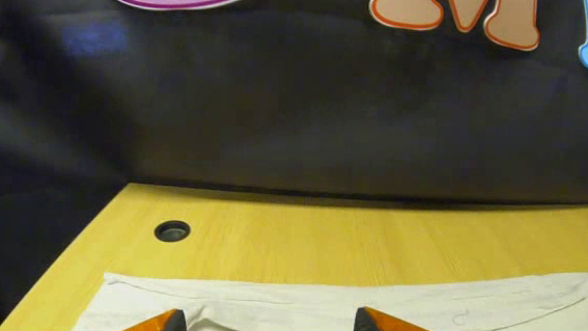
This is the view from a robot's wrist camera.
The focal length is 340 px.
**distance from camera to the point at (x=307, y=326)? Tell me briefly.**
26.7cm.

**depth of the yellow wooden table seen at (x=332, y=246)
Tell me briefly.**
Estimated at 40.9cm.

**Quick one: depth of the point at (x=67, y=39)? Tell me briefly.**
It's about 37.8cm away.

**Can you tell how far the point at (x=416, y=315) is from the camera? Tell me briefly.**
Somewhere near 29.4cm.

